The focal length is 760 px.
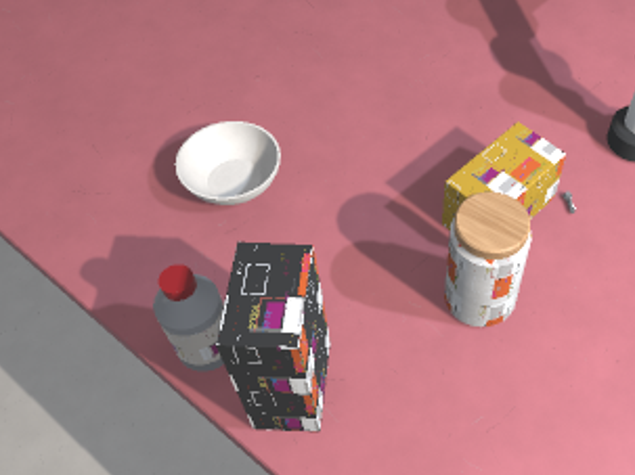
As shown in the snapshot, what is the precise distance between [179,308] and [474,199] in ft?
0.927

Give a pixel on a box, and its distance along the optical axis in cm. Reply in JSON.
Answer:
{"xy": [275, 335], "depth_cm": 58.7}

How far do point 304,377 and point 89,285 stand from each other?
32.4cm

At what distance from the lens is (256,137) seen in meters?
0.910

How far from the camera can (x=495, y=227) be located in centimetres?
67.0

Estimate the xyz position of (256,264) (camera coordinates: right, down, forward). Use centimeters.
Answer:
(-4.8, 2.2, 62.7)

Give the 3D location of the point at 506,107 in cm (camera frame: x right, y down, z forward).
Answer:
(23.9, -16.6, 94.4)

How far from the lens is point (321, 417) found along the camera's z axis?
729 millimetres

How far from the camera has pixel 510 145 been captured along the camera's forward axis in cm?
80.5

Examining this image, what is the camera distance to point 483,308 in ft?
2.398

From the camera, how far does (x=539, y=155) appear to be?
793 millimetres

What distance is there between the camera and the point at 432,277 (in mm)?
809

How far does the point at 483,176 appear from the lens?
2.570 ft
